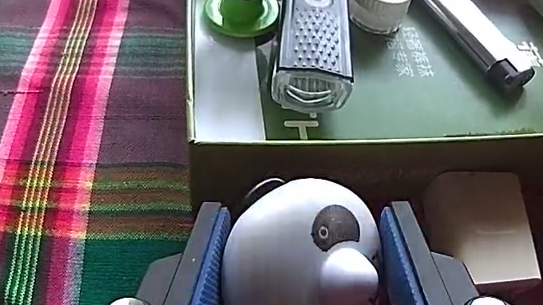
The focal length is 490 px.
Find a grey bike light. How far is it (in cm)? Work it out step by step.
Location: (315, 38)
Edges: (280, 35), (351, 45)
Apparent size = √((351 - 280)² + (45 - 35)²) = 72 px
True size ≈ 2.6 cm
Distance from the camera = focal length × true size / apparent size = 490 × 2.6 / 72 = 17.7 cm
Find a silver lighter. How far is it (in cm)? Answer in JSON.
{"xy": [471, 32], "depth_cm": 21.8}
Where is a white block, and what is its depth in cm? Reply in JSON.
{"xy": [487, 226], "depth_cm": 14.4}
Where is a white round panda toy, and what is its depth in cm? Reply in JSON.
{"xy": [299, 278], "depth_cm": 9.9}
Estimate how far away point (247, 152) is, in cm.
13.2
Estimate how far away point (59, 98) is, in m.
0.17
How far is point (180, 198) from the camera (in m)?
0.15
